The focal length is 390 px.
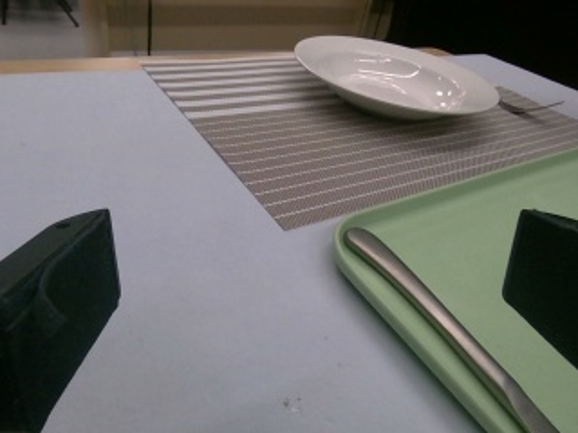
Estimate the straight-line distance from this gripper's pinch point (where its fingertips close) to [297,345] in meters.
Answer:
0.09

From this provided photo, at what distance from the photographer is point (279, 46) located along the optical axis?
1793 mm

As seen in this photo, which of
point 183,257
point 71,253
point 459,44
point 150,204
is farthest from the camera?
point 459,44

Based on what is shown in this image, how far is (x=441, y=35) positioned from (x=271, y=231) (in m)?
1.50

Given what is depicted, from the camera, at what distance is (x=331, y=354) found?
175 millimetres

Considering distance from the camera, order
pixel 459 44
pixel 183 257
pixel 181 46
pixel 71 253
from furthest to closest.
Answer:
pixel 181 46
pixel 459 44
pixel 183 257
pixel 71 253

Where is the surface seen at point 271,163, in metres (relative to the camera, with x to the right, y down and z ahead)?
(-0.013, -0.040, 0.295)

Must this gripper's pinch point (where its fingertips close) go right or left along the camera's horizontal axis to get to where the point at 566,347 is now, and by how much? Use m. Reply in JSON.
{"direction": "right", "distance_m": 0.054}

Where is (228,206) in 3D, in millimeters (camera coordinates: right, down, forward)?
(-38, -6, 246)

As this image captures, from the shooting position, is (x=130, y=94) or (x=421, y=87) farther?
(x=421, y=87)

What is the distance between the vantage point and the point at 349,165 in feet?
1.02

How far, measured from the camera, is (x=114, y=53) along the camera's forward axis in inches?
55.89

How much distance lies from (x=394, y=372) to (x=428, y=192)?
143 mm

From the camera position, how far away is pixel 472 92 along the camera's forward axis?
0.42 m

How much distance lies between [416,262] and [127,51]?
1530 mm

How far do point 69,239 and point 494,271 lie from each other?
23.2 cm

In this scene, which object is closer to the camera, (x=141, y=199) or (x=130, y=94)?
(x=141, y=199)

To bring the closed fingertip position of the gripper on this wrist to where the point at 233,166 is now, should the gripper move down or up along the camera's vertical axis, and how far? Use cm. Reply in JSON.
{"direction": "up", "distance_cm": 3.8}

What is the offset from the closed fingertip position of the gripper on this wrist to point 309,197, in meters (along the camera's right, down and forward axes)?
(0.010, -0.015, 0.156)

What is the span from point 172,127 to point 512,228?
0.863ft

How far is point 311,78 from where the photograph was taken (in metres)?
0.45

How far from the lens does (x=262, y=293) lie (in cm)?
19.6

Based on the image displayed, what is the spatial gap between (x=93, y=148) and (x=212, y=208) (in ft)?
0.34

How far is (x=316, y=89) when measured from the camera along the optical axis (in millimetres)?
430

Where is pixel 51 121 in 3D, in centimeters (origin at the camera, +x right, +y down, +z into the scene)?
(-18.1, -7.2, 28.8)

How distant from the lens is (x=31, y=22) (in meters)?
2.56

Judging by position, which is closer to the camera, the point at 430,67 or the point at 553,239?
the point at 553,239
